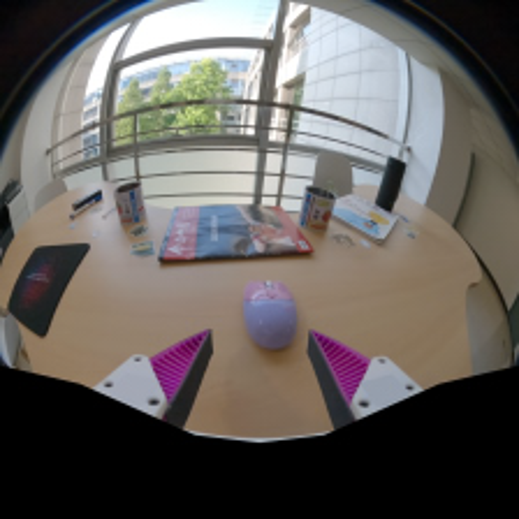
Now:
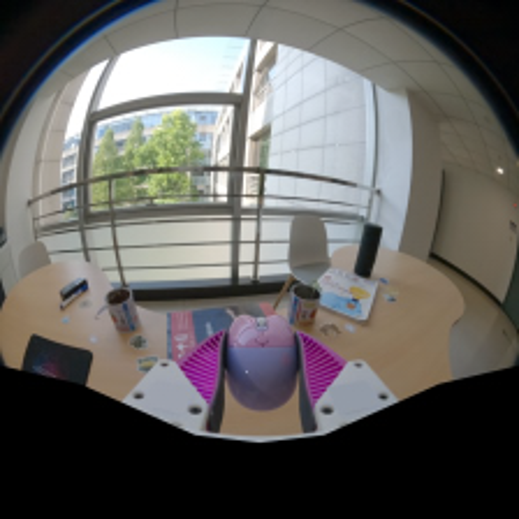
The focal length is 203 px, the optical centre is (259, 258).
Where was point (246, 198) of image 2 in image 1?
[274, 131]
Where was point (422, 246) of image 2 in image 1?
[447, 215]
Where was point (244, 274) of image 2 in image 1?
[267, 204]
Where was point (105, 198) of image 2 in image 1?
[129, 132]
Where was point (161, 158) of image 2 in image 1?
[188, 93]
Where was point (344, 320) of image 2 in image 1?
[359, 235]
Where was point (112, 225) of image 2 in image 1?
[135, 156]
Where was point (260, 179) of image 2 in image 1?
[289, 115]
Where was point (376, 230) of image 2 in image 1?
[400, 165]
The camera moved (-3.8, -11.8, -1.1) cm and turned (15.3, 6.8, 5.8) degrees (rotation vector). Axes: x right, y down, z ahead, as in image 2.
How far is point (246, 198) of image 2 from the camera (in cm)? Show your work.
Same point in image 1: (274, 131)
Lens distortion: too large to triangulate
Depth ≈ 168.9 cm
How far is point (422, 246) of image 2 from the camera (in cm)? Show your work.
Same point in image 1: (447, 215)
Lens distortion: too large to triangulate
Depth ≈ 190.3 cm
